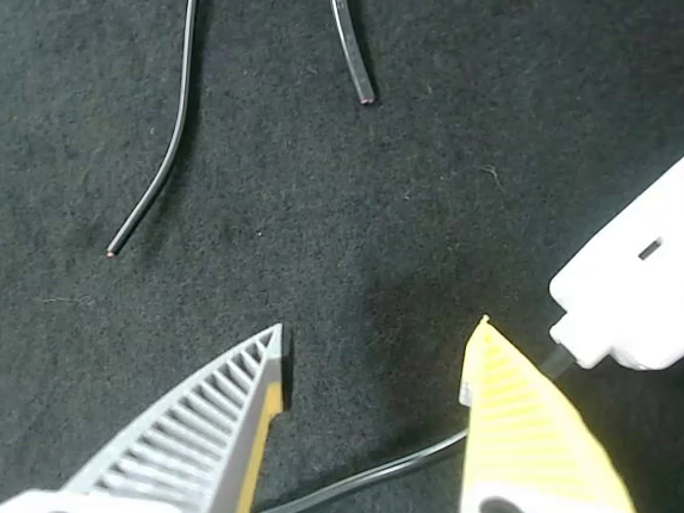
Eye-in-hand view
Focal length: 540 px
(1) Determine whether the white socket located at (648, 276) is positioned at a distance of less than 0.3 metres from the camera.
Solution: Yes
(2) Depth reading at pixel (120, 210)? Round it.
Solution: Around 0.18 metres.
(3) If I'm looking through this camera, how far away is pixel (309, 421)? Round it.
Solution: Around 0.15 metres.
